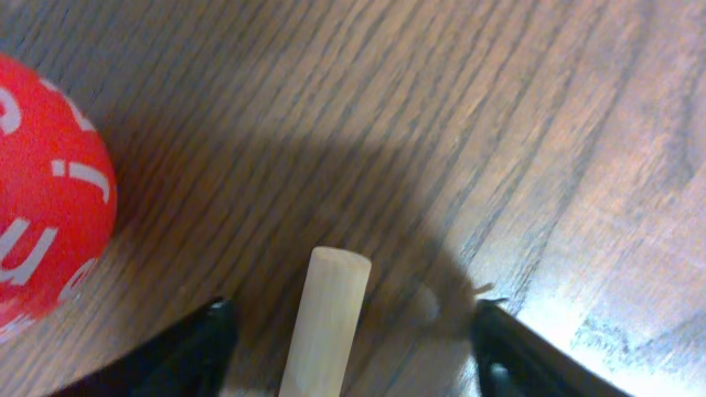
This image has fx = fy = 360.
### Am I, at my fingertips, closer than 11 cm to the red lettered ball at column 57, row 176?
yes

